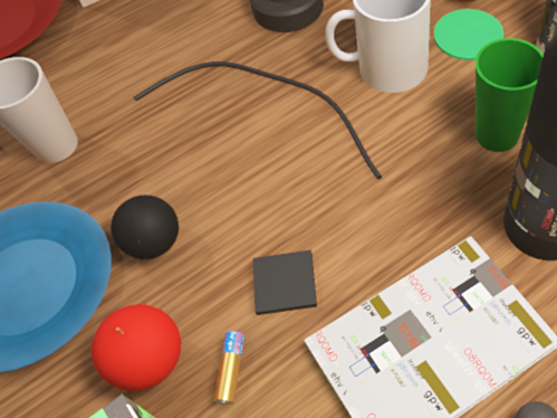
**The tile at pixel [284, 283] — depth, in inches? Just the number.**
25.3

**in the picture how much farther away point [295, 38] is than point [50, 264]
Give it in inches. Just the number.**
5.0

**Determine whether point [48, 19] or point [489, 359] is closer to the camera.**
point [489, 359]

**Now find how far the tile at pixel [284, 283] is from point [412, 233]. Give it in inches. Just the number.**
5.7

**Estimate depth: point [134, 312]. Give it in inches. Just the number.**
23.2

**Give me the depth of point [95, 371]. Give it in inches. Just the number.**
25.2

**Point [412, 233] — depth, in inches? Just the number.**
25.8

